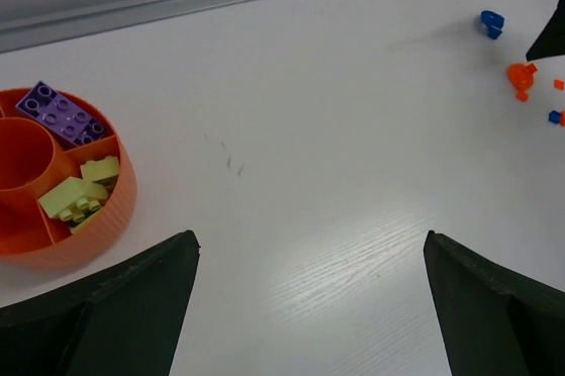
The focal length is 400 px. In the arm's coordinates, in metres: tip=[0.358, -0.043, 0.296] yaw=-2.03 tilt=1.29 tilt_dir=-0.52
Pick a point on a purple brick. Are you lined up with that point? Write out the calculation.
Purple brick: at (73, 124)
Where the gripper would land if lowered straight down: (265, 322)
Error right in the image ≈ -0.180 m
Error up in the image ≈ 0.153 m
Image right, in the arm's axes = (cos(yaw), sin(yaw)) = (cos(-2.03), sin(-2.03)) = (-0.443, -0.896)
Image up, in the arm's axes = (-sin(yaw), cos(yaw)) = (0.896, -0.443)
Move = error right × image right + error up × image up = -0.180 × (-0.443, -0.896) + 0.153 × (0.896, -0.443) = (0.217, 0.094) m
New position = tip + move = (0.358, -0.043) + (0.217, 0.094) = (0.575, 0.051) m
Length of the move = √(0.217² + 0.094²) = 0.236 m
Lined up (within 0.02 m)? 0.236 ≥ 0.02, so no
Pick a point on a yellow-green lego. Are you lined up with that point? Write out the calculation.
Yellow-green lego: at (102, 172)
Where the gripper would land if lowered straight down: (265, 322)
Error right in the image ≈ -0.155 m
Error up in the image ≈ 0.117 m
Image right, in the arm's axes = (cos(yaw), sin(yaw)) = (cos(-2.03), sin(-2.03)) = (-0.443, -0.896)
Image up, in the arm's axes = (-sin(yaw), cos(yaw)) = (0.896, -0.443)
Move = error right × image right + error up × image up = -0.155 × (-0.443, -0.896) + 0.117 × (0.896, -0.443) = (0.173, 0.087) m
New position = tip + move = (0.358, -0.043) + (0.173, 0.087) = (0.531, 0.044) m
Length of the move = √(0.173² + 0.087²) = 0.194 m
Lined up (within 0.02 m)? 0.194 ≥ 0.02, so no
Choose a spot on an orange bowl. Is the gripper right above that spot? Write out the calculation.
Orange bowl: at (36, 241)
Where the gripper would land if lowered straight down: (265, 322)
Error right in the image ≈ -0.219 m
Error up in the image ≈ 0.068 m
Image right, in the arm's axes = (cos(yaw), sin(yaw)) = (cos(-2.03), sin(-2.03)) = (-0.443, -0.896)
Image up, in the arm's axes = (-sin(yaw), cos(yaw)) = (0.896, -0.443)
Move = error right × image right + error up × image up = -0.219 × (-0.443, -0.896) + 0.068 × (0.896, -0.443) = (0.158, 0.166) m
New position = tip + move = (0.358, -0.043) + (0.158, 0.166) = (0.516, 0.123) m
Length of the move = √(0.158² + 0.166²) = 0.229 m
Lined up (within 0.02 m)? 0.229 ≥ 0.02, so no
